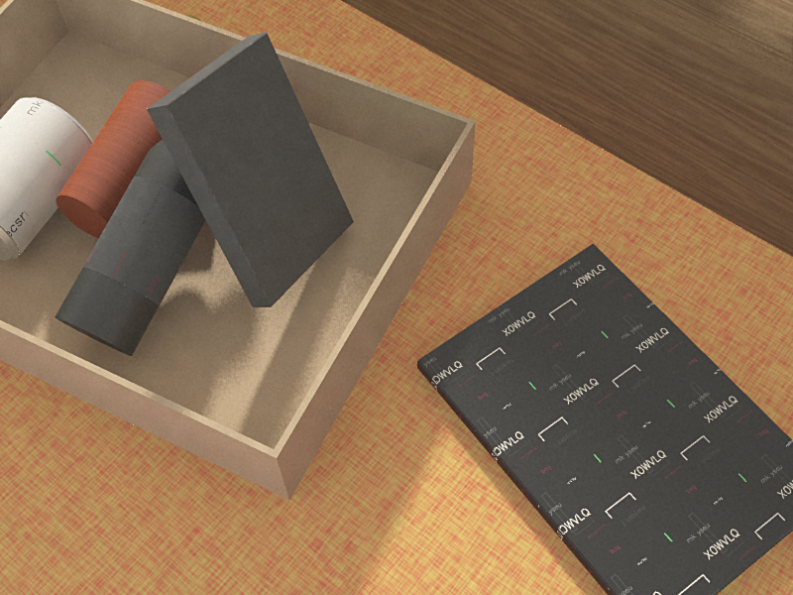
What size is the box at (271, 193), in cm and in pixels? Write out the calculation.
Physical size ≈ 16.1 cm
Edge pixels: (205, 68), (310, 265)
Apparent size = √((310 − 205)² + (265 − 68)²) = 223 px
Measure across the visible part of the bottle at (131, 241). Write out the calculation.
Physical size ≈ 5.8 cm
Edge pixels: (105, 227), (178, 268)
Apparent size = √((178 − 105)² + (268 − 227)²) = 84 px
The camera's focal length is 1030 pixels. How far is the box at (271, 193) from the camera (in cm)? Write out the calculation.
Depth = focal length × physical size ÷ apparent size = 1030 × 16.1 ÷ 223 = 74.4 cm
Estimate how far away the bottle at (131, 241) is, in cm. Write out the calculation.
Depth = focal length × physical size ÷ apparent size = 1030 × 5.8 ÷ 84 = 71.1 cm
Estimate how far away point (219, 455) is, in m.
0.696
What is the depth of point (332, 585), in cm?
67.4
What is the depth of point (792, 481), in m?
0.692
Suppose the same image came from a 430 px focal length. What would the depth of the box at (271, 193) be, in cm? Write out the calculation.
Depth = focal length × physical size ÷ apparent size = 430 × 16.1 ÷ 223 = 31.0 cm
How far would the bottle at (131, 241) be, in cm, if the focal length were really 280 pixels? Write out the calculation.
Depth = focal length × physical size ÷ apparent size = 280 × 5.8 ÷ 84 = 19.3 cm
